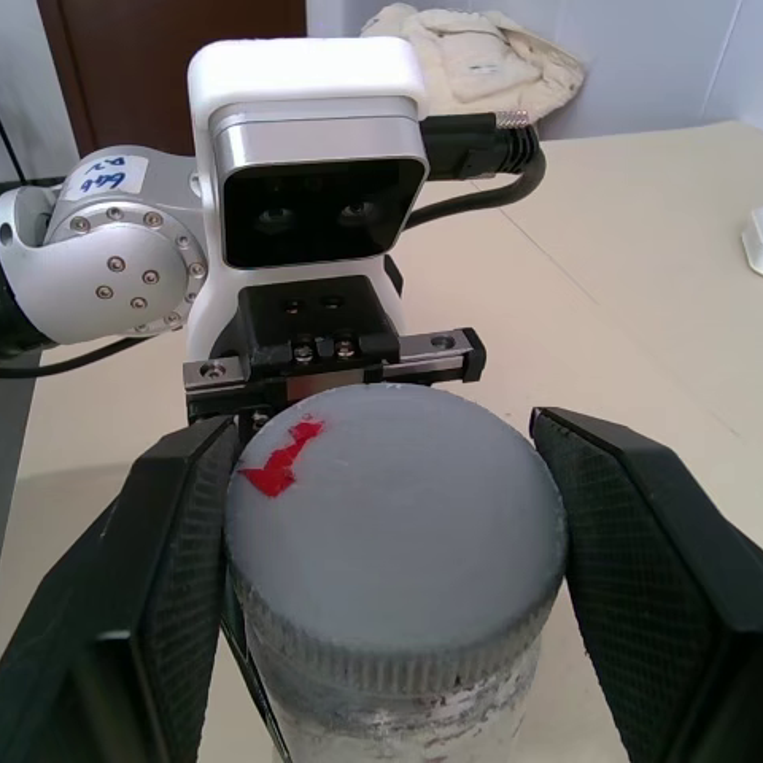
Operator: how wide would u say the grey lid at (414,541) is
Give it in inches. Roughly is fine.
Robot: 2 in
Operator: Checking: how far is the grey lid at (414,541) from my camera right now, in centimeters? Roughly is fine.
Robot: 8 cm
